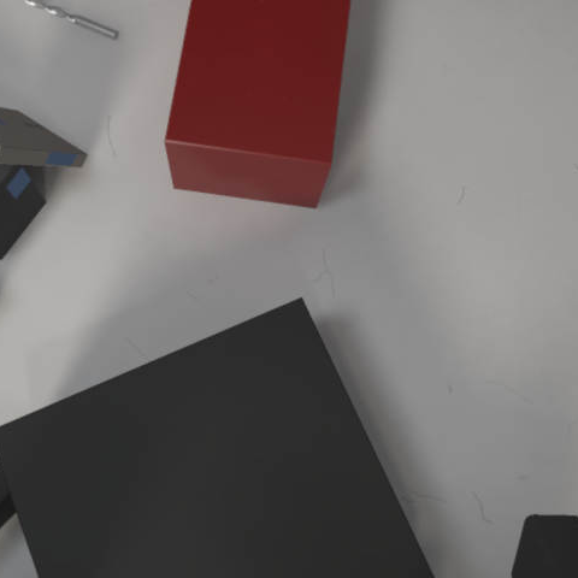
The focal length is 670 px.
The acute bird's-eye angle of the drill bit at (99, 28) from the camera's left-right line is 23°.
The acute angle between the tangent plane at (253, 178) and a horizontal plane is 90°.
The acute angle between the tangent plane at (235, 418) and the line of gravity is 90°.
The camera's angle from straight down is 15°.
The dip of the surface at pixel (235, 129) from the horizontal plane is 0°.
